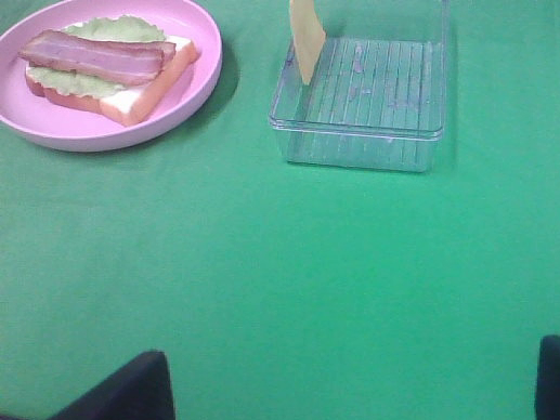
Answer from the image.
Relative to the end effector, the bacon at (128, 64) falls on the left.
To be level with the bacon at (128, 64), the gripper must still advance 40.0 cm.
